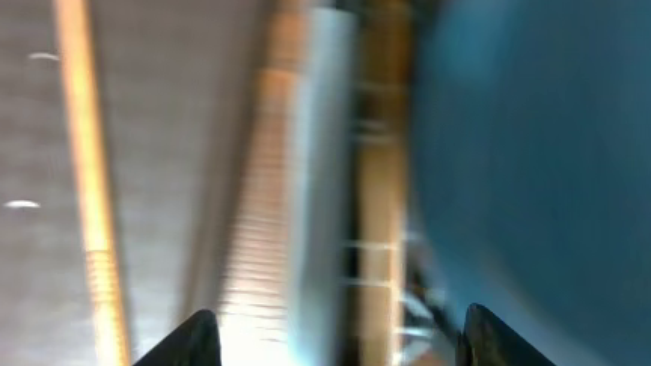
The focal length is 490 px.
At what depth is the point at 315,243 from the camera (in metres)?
0.205

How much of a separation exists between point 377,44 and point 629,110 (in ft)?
0.360

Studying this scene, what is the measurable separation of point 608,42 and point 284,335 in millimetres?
188

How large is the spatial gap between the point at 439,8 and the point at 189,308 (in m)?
0.171

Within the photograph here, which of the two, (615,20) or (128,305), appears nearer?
(615,20)

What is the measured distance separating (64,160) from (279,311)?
0.383ft

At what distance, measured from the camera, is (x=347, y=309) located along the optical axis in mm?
212

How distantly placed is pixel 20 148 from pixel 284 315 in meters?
0.139

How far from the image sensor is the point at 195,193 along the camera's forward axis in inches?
8.58

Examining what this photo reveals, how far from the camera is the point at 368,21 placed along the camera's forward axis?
206 mm

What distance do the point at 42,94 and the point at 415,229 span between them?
174mm

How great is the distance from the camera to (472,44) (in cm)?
20.2

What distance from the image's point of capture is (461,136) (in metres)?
0.205

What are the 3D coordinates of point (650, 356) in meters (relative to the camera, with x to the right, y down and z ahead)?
(0.140, 0.074, 0.208)

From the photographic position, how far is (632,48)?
19.9cm

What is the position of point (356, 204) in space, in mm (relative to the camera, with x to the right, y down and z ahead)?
(13, 9, 211)

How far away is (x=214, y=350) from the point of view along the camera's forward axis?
97mm

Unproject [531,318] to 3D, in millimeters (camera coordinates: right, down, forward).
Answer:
(87, 57, 206)

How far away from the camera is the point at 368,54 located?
20.6 centimetres
